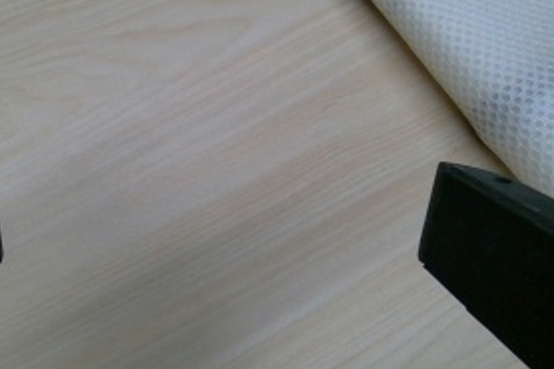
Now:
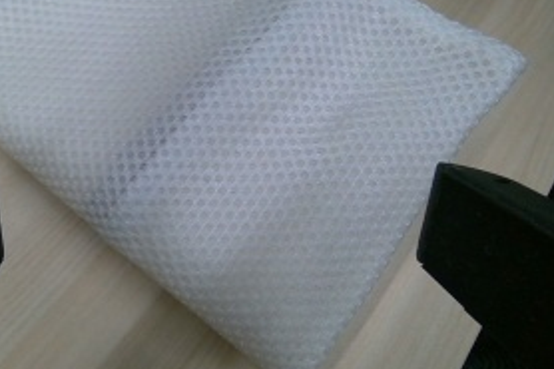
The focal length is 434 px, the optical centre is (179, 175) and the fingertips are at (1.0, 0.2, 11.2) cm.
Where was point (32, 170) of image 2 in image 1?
[430, 66]
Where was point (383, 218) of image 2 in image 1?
out of view
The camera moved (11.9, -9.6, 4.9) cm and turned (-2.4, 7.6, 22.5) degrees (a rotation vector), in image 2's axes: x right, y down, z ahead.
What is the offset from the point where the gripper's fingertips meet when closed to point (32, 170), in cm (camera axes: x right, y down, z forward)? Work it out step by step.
Same point in image 1: (430, 66)
Lens distortion: small
With the camera's turn undone = (430, 66) rotated by (2.4, -7.6, -22.5) degrees = (303, -20)
Shift in x = 303 - 32 = 271 px
Pixels from centre = 303 - 179 = 124 px
Depth = (focal length × move right - pixels from centre × move ahead) / shift = (434 × 11.9 - 124 × 4.9) / 271 = (5164.6 - 607.6) / 271 = 4557 / 271 = 16.8 cm
Right of the camera = (x - centre x) × depth / focal length = (32 - 179) × 16.8 / 434 = -5.7 cm
Down from the camera = (y - centre y) × depth / focal length = (170 - 175) × 16.8 / 434 = -0.2 cm
From the fingertips = (right, down, depth) - fingertips = (-5.7, -0.2, 16.8) - (1.0, 0.2, 11.2) = (-6.7, -0.4, 5.6) cm
Would closing now pinch that exact spot? no
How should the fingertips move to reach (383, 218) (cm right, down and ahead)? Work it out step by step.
Same point in image 1: out of view, so can't triangulate
Depth by eye ≈ 15.5 cm
Right of the camera = (x - centre x) × depth / focal length = (383 - 179) × 15.5 / 434 = 7.3 cm
Down from the camera = (y - centre y) × depth / focal length = (218 - 175) × 15.5 / 434 = 1.5 cm
From the fingertips = (right, down, depth) - fingertips = (7.3, 1.5, 15.5) - (1.0, 0.2, 11.2) = (6.3, 1.3, 4.3) cm
Would closing now pinch that exact spot? no
